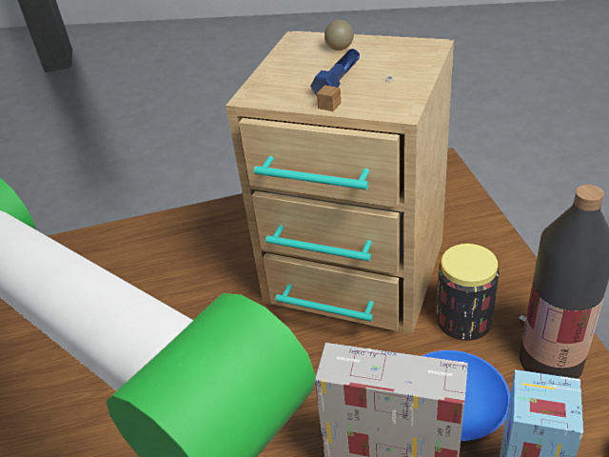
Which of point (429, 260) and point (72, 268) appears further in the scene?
point (429, 260)

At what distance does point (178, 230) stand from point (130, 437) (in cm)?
88.9

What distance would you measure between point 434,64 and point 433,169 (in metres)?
0.15

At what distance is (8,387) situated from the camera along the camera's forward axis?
104.4 cm

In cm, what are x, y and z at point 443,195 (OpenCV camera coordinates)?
(23.4, -5.5, 113.7)

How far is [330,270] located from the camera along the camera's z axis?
1.01 m

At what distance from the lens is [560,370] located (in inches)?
37.25

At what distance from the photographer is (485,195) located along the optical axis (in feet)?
4.28

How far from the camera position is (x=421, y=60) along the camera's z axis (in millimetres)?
934

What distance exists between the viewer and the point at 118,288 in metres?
0.52

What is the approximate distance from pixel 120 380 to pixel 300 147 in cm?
48.4

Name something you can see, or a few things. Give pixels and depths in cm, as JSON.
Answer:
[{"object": "jar", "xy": [466, 291], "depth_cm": 96.7}, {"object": "bottle", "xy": [568, 288], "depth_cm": 84.5}, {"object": "bolt", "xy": [335, 71], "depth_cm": 88.2}, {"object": "ball", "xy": [339, 35], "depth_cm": 95.1}]

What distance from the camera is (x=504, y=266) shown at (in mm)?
1156

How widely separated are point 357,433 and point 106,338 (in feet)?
1.40

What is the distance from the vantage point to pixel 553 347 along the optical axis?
0.92 meters

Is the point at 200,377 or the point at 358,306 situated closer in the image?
the point at 200,377

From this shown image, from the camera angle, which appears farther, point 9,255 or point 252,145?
point 252,145

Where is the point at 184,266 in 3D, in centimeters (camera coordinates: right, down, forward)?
(-22.4, 7.0, 122.8)
